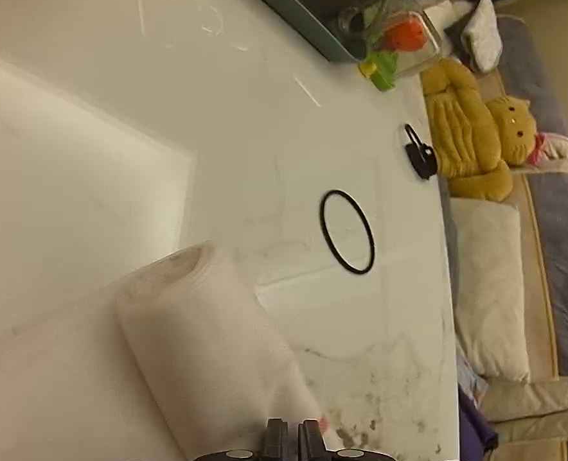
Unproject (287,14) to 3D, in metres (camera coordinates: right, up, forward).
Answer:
(0.002, 0.154, 0.316)

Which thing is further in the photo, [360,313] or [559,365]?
[559,365]

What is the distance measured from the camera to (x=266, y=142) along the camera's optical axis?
0.26 m

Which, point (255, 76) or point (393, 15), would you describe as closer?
point (255, 76)

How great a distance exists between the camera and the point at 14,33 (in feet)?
0.51

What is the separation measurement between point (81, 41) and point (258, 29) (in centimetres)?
13.9

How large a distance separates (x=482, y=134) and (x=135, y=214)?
143.9cm

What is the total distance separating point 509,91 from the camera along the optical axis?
1605 millimetres

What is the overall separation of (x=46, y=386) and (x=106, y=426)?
0.081 ft

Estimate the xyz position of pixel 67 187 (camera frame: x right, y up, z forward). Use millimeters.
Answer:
(-75, 18, 158)

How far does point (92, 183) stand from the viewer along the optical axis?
0.17 m

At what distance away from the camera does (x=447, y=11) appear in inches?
61.51

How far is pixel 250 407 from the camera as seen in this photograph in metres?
0.14

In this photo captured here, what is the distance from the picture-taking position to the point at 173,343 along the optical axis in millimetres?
133

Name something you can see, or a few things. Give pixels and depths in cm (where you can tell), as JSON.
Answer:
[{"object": "white table", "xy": [31, 193], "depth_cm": 14.6}, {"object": "black ring", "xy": [346, 231]}, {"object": "bag", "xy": [212, 347], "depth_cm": 13.4}]

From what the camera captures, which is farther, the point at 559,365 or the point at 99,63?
the point at 559,365

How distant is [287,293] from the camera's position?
0.770 feet

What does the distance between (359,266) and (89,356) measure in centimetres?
19.2
